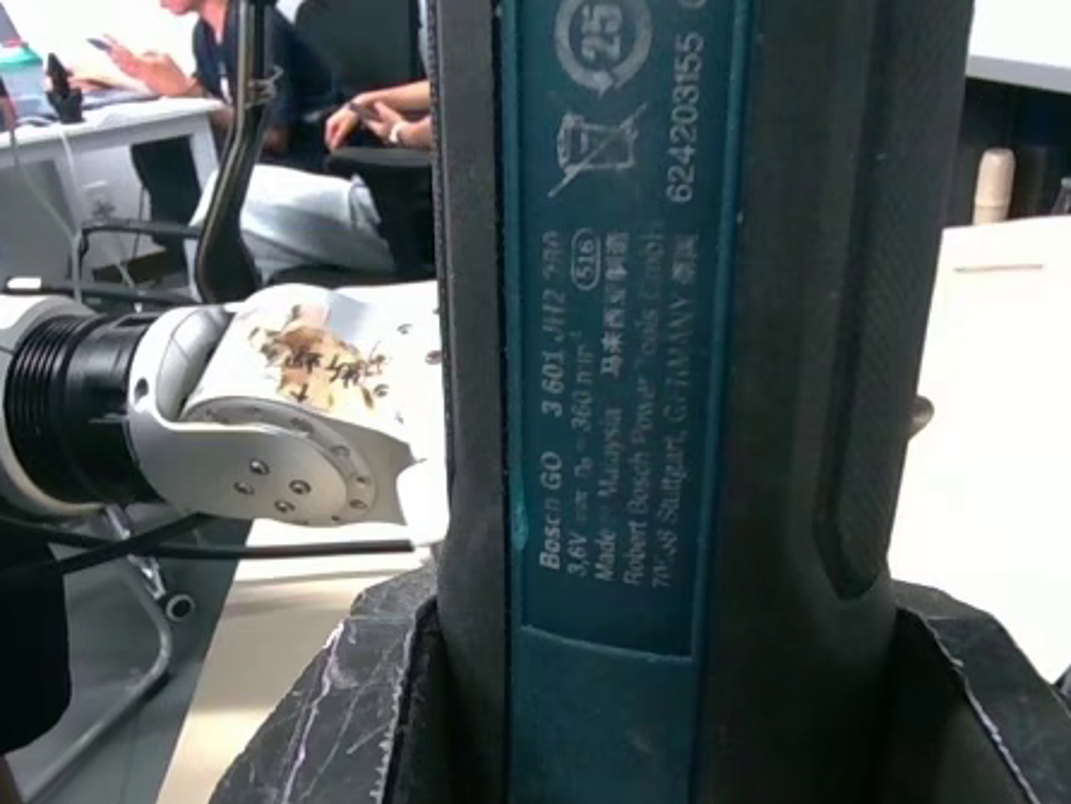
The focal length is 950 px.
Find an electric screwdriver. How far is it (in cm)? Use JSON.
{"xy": [695, 135], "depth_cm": 5.6}
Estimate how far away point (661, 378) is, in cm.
6.0
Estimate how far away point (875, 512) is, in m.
0.065
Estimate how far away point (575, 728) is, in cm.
6.9
